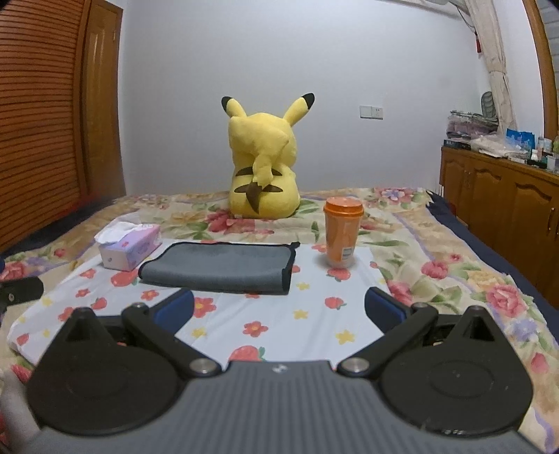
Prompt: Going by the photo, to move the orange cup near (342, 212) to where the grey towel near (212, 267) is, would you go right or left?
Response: Left

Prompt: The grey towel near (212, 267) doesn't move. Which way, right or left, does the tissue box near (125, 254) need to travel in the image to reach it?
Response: Right

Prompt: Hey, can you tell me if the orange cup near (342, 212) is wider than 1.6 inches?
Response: Yes

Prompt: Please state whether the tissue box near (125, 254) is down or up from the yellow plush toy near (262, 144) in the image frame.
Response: Down

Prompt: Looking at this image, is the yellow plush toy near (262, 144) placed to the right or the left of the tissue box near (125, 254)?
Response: Right

